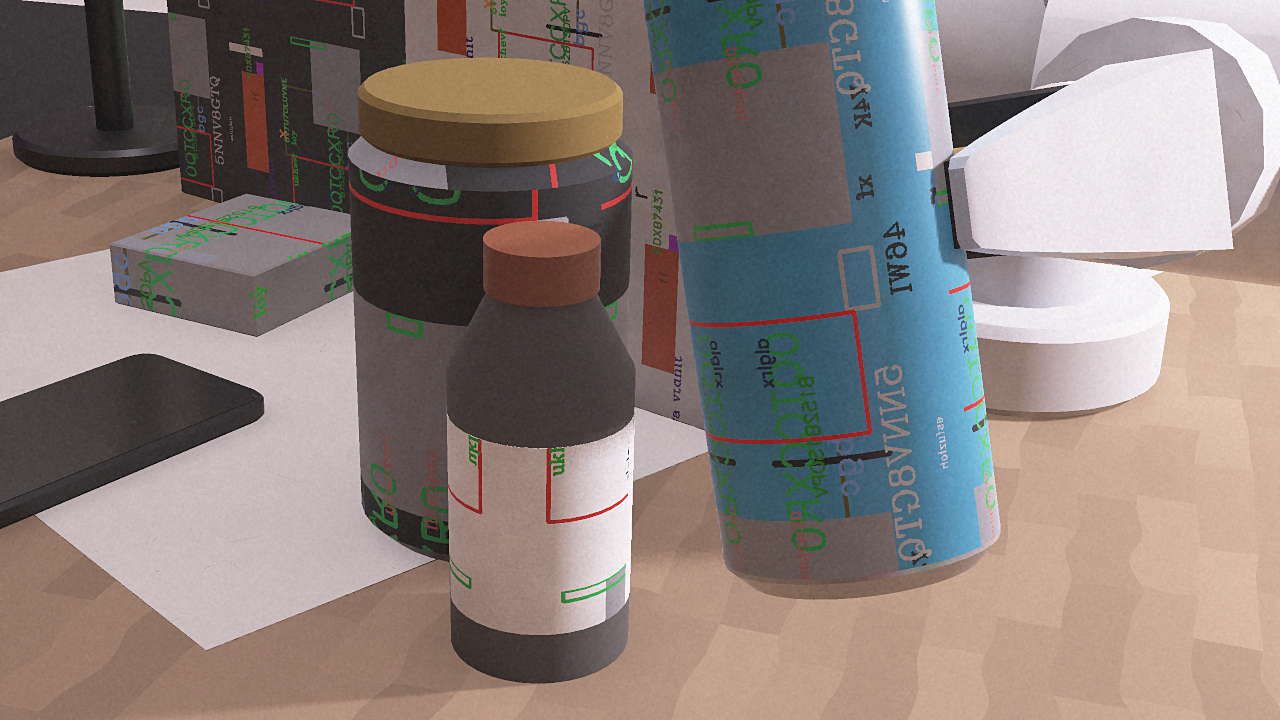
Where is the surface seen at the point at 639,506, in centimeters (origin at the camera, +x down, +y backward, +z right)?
(4.8, -54.1, 0.0)

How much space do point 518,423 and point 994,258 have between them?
26.5 cm

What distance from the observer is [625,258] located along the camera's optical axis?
1.612 ft

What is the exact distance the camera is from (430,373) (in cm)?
47.4

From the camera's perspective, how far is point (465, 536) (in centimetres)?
43.7

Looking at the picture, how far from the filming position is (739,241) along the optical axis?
29.3 centimetres

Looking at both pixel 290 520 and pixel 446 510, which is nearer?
pixel 446 510

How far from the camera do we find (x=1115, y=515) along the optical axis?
21.44 inches

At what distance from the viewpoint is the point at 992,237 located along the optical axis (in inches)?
11.88

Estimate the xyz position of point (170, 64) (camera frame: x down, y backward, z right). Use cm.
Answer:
(-88.9, -501.1, -141.3)

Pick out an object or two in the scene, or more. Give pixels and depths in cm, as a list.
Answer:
- box [237,264]: 66.8 cm

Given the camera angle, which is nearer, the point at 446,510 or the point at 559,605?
the point at 559,605

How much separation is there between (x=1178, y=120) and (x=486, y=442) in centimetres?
18.2

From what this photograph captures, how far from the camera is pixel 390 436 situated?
490 millimetres

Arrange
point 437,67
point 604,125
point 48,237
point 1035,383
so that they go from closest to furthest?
point 604,125
point 437,67
point 1035,383
point 48,237

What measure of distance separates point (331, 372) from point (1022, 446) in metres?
0.259

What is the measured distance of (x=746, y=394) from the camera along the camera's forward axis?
0.299m

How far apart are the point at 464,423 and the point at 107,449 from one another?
0.596 ft
